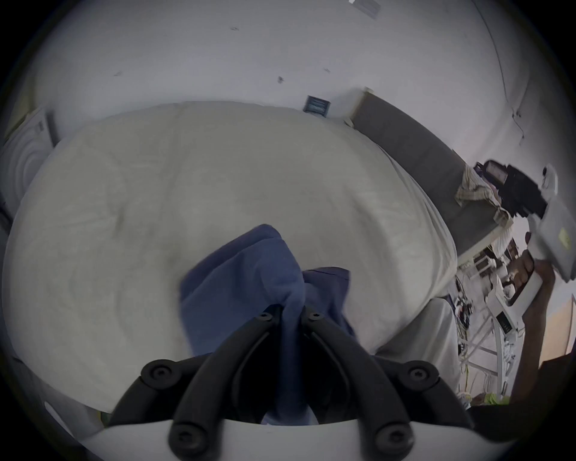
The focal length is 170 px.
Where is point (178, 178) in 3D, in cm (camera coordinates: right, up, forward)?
(-25.9, 12.5, 33.8)

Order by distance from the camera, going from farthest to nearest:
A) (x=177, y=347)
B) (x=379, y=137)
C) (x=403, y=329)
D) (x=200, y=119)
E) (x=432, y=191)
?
1. (x=379, y=137)
2. (x=432, y=191)
3. (x=200, y=119)
4. (x=403, y=329)
5. (x=177, y=347)

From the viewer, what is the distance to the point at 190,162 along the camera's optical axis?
0.38m

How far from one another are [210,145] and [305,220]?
14.35 inches

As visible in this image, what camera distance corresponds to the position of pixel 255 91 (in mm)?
780

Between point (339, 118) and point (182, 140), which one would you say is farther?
point (339, 118)

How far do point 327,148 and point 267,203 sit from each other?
43.1cm

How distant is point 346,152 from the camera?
0.67 m

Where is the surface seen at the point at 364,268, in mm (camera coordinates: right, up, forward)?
(174, -87, 363)

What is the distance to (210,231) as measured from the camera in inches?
11.78

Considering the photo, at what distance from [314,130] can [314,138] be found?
11.3 cm

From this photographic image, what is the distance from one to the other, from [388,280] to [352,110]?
1.22 m

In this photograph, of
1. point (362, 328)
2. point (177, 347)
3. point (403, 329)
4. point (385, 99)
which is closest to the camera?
point (177, 347)

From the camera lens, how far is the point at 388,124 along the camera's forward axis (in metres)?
0.76

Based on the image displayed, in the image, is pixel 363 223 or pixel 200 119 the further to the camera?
pixel 200 119

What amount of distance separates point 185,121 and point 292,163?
471 mm

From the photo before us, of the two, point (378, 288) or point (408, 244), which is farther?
point (408, 244)

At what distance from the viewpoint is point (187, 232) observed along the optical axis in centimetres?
28.2

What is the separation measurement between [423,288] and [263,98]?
47.90 inches

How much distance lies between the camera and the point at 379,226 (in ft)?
1.51

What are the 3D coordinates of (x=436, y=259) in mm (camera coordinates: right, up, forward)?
(534, -103, 462)

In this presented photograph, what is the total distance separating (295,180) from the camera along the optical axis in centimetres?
45.4

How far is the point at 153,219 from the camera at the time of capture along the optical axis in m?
0.27
